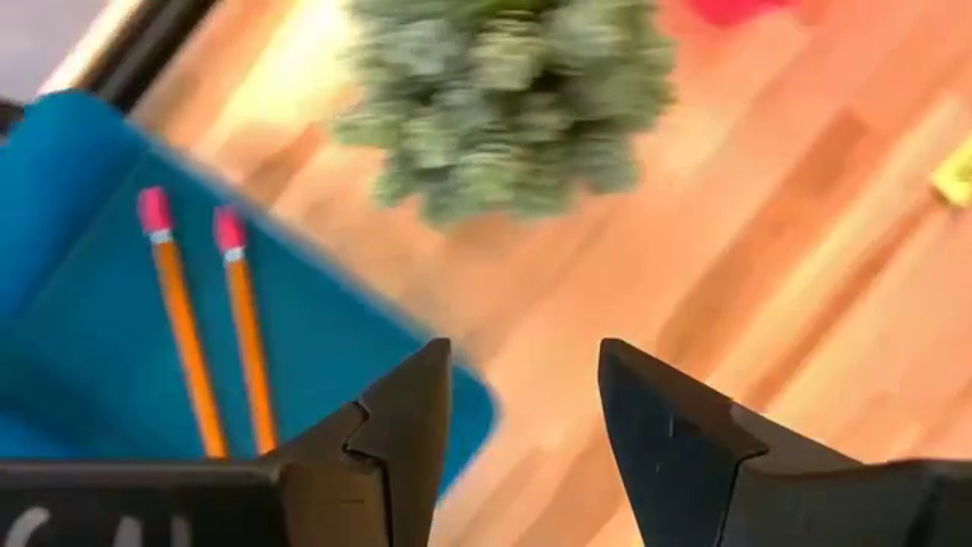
Prompt: In standard image pixel coordinates, would the check x(the orange pencil near (154, 202)) > x(the yellow eraser near (946, 180)) pass?
Response: No

Prompt: Which side of the orange pencil near (154, 202), right or left in the camera view, faces away from the yellow eraser near (946, 180)?
Response: Left

